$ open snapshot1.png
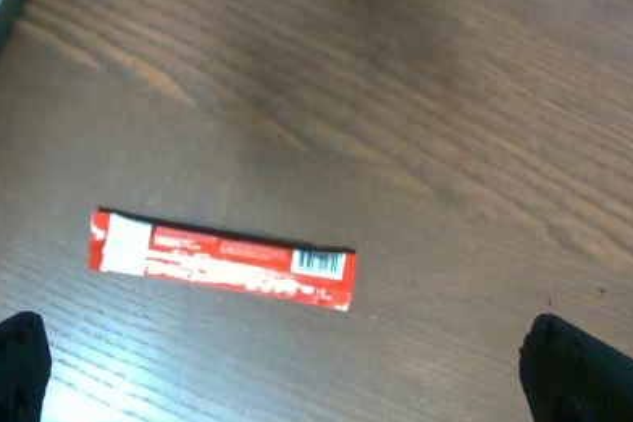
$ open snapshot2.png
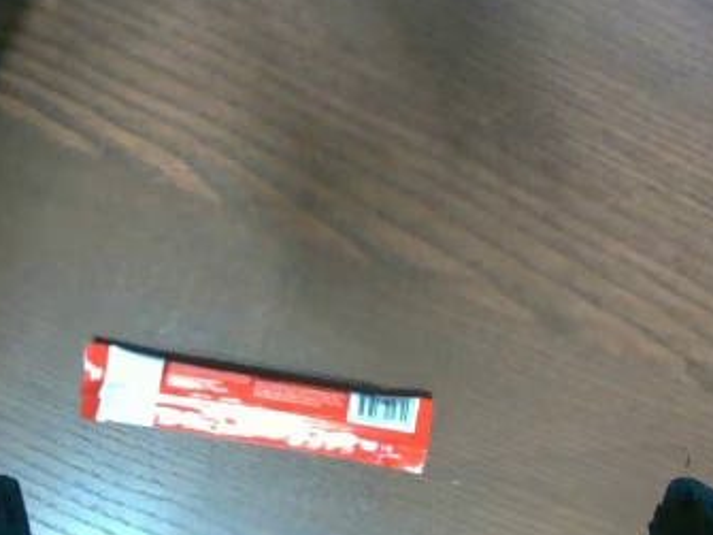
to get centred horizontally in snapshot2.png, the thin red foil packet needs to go right.
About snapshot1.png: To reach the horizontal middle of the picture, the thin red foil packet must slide right.
